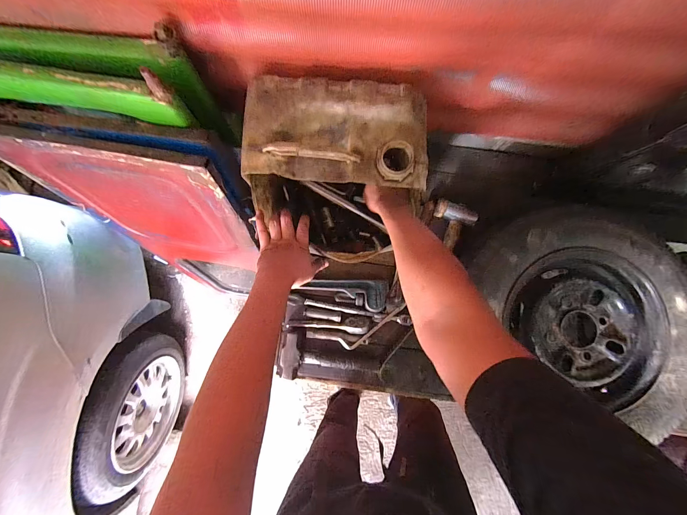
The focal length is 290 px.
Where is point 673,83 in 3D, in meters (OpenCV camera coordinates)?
(0.470, -0.248, 0.412)

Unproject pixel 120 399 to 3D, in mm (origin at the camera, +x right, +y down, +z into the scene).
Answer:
(-746, 475, 969)

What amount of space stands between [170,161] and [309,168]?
190mm

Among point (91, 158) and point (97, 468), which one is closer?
point (91, 158)

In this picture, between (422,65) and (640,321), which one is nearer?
(422,65)

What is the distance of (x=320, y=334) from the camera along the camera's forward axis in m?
0.682

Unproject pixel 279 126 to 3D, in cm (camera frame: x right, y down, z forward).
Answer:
(-9.6, -19.6, 43.2)

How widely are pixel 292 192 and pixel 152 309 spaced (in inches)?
34.95

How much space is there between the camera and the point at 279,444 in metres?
1.266

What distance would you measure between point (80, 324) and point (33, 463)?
340mm

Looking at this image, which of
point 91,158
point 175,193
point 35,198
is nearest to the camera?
point 91,158

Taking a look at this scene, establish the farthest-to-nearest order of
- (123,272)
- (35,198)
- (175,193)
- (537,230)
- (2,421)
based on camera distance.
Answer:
(123,272) > (35,198) > (2,421) > (537,230) > (175,193)

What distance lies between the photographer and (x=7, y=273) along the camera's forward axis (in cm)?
67.9

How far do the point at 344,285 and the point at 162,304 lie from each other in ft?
3.077

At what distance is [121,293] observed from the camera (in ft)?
3.309

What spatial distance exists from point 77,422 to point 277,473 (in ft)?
2.536

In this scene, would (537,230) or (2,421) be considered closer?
(537,230)

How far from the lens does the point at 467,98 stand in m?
0.485

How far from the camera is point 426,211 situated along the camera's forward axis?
71.0cm

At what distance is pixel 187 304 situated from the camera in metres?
1.414

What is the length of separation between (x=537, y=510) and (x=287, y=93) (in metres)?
0.511

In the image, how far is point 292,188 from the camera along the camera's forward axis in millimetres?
651

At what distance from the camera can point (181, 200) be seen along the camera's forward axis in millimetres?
506
